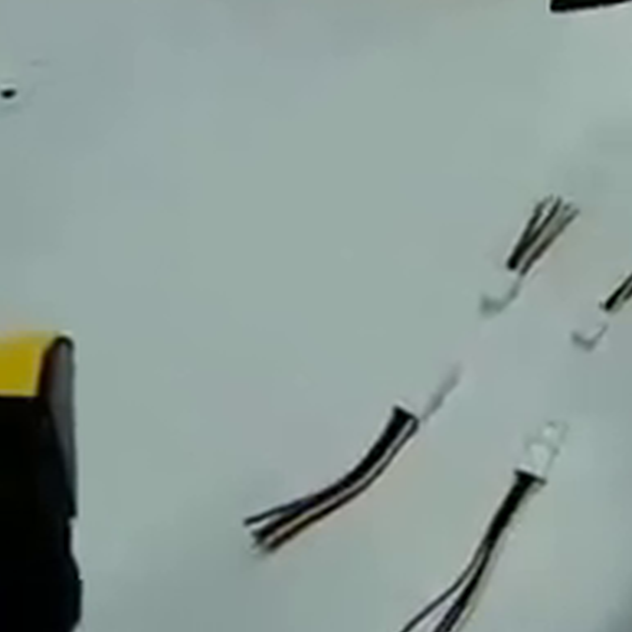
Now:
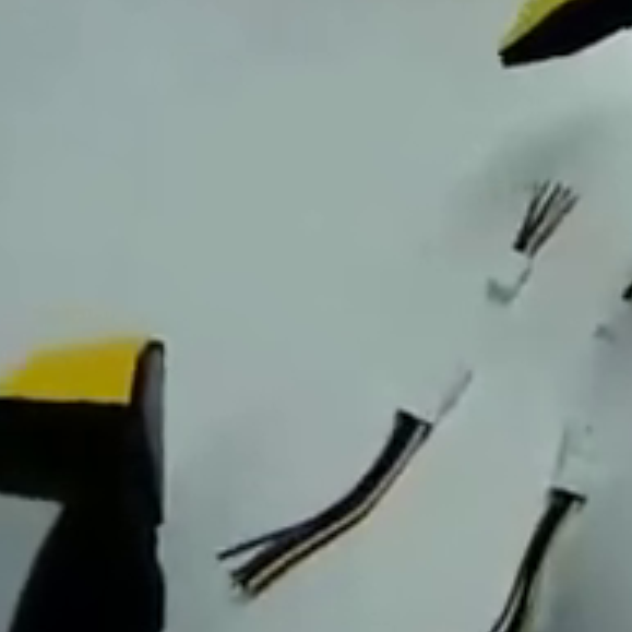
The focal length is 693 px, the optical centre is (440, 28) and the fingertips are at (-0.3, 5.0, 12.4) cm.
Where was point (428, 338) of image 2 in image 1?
[427, 341]
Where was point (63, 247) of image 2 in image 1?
[128, 280]
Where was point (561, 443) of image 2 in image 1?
[529, 434]
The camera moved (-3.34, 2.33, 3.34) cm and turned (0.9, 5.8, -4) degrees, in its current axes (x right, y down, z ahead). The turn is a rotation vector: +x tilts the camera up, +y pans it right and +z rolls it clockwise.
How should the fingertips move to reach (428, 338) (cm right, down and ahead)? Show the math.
Same point in image 1: (427, 341)
Lens distortion: significant, but it mostly cancels in the depth
With the camera's turn undone = (427, 341) rotated by (-0.9, -5.8, 4) degrees = (334, 353)
Shift in x = 334 − 428 = -94 px
Pixels from centre = 334 − 440 = -106 px
Depth = (focal length × move right − pixels from centre × move ahead) / shift = (693 × (-3.34) − (-106) × 3.34) / (-94) = (-2314.62 − (-354.04)) / (-94) = -1960.58 / (-94) = 20.9 cm
Right of the camera ≈ -0.4 cm
Down from the camera ≈ 10.1 cm
Offset = (right, down, depth) − fingertips = (-0.4, 10.1, 20.9) − (-0.3, 5.0, 12.4) = (-0.1, 5.1, 8.5) cm
Between the fingers? no
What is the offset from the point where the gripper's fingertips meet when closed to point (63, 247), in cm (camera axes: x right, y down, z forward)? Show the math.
Same point in image 1: (128, 280)
Lens distortion: significant, but it mostly cancels in the depth
With the camera's turn undone = (128, 280) rotated by (-0.9, -5.8, 4) degrees = (18, 280)
Shift in x = 18 − 63 = -45 px
Pixels from centre = 18 − 440 = -422 px
Depth = (focal length × move right − pixels from centre × move ahead) / shift = (693 × (-3.34) − (-422) × 3.34) / (-45) = (-2314.62 − (-1409.48)) / (-45) = -905.14 / (-45) = 20.1 cm
Right of the camera ≈ -12.8 cm
Down from the camera ≈ 7.4 cm
Offset = (right, down, depth) − fingertips = (-12.8, 7.4, 20.1) − (-0.3, 5.0, 12.4) = (-12.5, 2.4, 7.7) cm
Between the fingers? no
